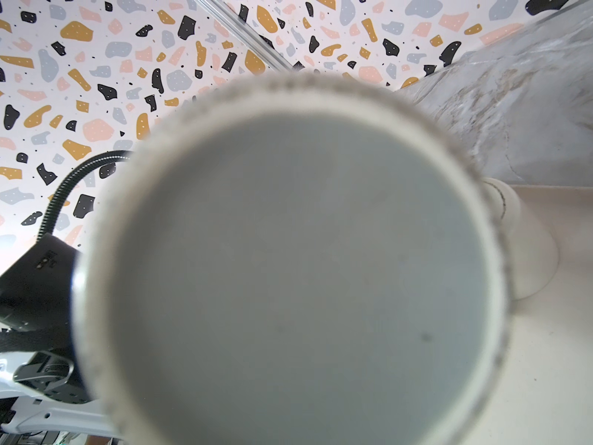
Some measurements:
In this image, the depth of pixel <93, 427> is roughly 35.2 cm.
From the lens, pixel <561, 426> is about 17.4 cm away.
From the viewpoint of this photo, pixel <30, 412> is 32.8 cm away.
